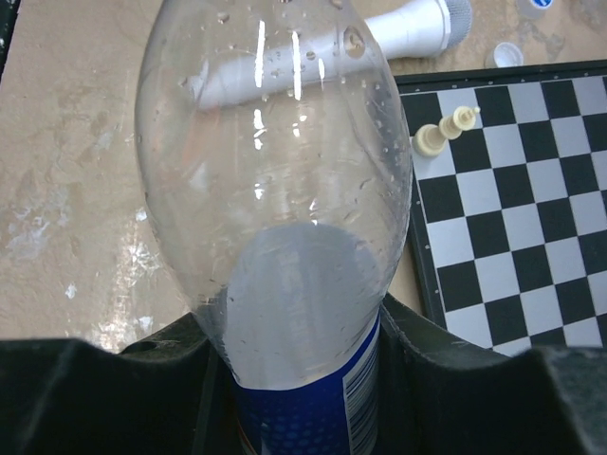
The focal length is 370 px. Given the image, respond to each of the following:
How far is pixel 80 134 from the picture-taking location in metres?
0.265

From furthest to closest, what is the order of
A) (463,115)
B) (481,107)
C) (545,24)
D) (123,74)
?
(545,24) > (481,107) > (123,74) > (463,115)

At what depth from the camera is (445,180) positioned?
301 millimetres

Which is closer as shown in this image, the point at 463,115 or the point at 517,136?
the point at 463,115

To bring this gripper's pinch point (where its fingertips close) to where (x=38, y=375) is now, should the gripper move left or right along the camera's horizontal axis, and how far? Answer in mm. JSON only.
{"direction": "left", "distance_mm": 22}

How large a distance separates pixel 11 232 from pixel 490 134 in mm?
371

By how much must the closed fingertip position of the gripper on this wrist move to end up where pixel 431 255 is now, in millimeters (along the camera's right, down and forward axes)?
(96, 0, 143)

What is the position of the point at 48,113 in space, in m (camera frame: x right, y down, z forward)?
(-0.186, -0.085, 0.261)

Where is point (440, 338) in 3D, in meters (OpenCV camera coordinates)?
(0.028, 0.023, 0.079)

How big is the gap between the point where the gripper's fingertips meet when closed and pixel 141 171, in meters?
0.175

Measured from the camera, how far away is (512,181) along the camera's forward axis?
0.315m

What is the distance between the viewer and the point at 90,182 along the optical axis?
26.3 centimetres

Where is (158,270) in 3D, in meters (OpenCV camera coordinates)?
(-0.109, 0.027, 0.268)

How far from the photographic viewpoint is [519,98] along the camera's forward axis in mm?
325

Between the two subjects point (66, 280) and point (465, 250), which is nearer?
point (66, 280)

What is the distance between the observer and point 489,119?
1.037 ft

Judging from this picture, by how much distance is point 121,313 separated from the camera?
26.0 cm

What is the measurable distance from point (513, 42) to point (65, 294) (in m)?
0.440

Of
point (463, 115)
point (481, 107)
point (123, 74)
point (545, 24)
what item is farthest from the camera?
point (545, 24)

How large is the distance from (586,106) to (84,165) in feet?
1.408

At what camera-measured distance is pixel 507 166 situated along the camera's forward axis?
315 mm

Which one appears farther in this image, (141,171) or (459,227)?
(459,227)

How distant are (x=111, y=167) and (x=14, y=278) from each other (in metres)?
0.097

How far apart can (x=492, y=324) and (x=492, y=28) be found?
275mm

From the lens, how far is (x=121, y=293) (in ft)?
0.856

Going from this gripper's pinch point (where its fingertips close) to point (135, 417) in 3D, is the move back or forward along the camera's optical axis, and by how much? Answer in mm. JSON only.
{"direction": "back", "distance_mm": 102}

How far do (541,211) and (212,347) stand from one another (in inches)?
12.88
